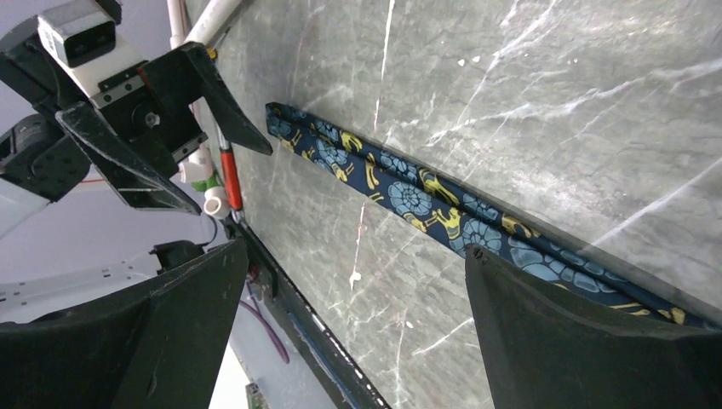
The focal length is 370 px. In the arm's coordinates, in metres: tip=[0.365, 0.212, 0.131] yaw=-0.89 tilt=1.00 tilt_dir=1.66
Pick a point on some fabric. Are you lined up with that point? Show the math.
Fabric: at (429, 200)
Spot straight below the gripper: (517, 188)
Error right in the image ~ -0.055 m
Error up in the image ~ -0.021 m
Image right, in the arm's axes = (cos(yaw), sin(yaw)) = (cos(-0.89), sin(-0.89)) = (0.629, -0.777)
Image up, in the arm's axes = (-sin(yaw), cos(yaw)) = (0.777, 0.629)
Move = error right * image right + error up * image up = -0.055 * (0.629, -0.777) + (-0.021) * (0.777, 0.629) = (-0.051, 0.030) m
Goal = tip + move = (0.365, 0.212) + (-0.051, 0.030) = (0.314, 0.242) m
Distance to move = sqrt((-0.051)**2 + 0.030**2) = 0.059 m
Lined up (within 0.02 m)? 0.059 >= 0.02, so no
